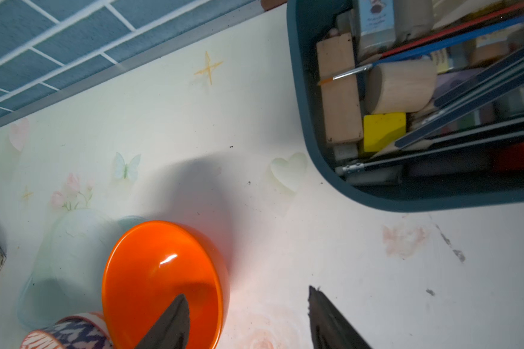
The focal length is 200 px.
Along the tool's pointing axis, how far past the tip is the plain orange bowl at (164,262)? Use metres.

0.08 m

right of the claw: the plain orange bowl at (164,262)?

no

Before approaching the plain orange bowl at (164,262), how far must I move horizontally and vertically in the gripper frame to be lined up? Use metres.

0.08 m left, 0.07 m down

